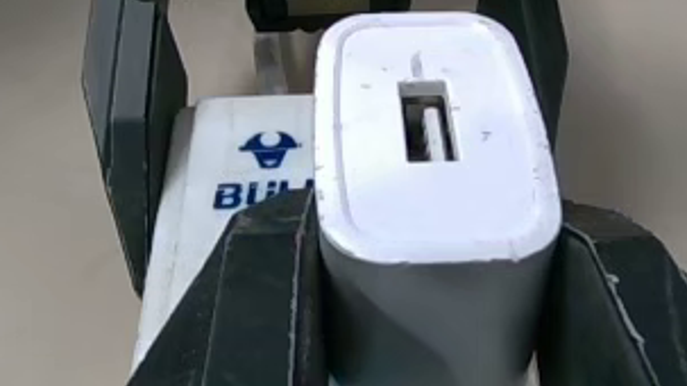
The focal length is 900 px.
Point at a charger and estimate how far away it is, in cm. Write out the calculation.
Position in the image: (438, 205)
Endpoints: (324, 264), (550, 253)
Apparent size = sqrt((550 - 324)^2 + (264 - 253)^2) = 226 px
Physical size: about 2.0 cm
Distance from the camera = focal length * physical size / apparent size = 900 * 2.0 / 226 = 8.0 cm
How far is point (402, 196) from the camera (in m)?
0.084
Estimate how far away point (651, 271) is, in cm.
7.5
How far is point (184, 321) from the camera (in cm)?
7.1
